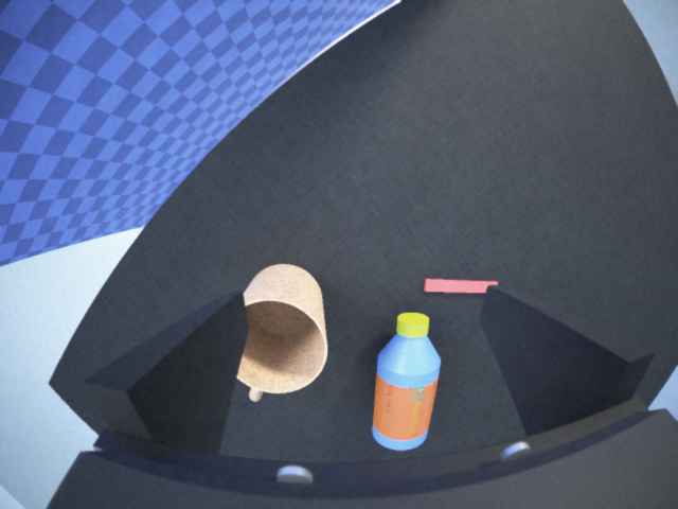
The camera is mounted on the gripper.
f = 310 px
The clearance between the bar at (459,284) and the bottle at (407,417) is 26 mm.
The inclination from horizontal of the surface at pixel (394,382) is 41 deg.
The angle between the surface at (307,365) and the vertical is 0 deg.
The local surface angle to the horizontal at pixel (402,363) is 46 deg.
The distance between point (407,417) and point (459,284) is 146 mm.
